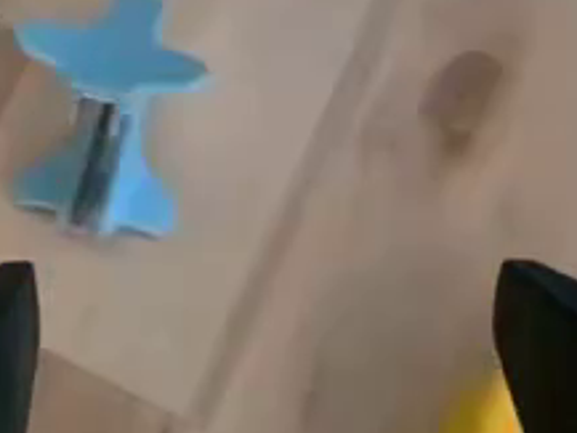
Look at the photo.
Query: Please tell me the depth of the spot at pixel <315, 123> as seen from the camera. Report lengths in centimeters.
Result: The spot at pixel <315, 123> sits about 21.4 centimeters away.
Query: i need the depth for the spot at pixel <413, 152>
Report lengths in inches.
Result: Maybe 8.5 inches.
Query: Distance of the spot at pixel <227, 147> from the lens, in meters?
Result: Somewhere near 0.207 meters.
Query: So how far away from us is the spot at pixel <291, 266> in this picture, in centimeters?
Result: 20.2 centimeters or so.
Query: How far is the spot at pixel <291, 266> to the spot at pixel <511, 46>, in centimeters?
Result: It comes to 8.6 centimeters.
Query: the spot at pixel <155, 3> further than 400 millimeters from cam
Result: no
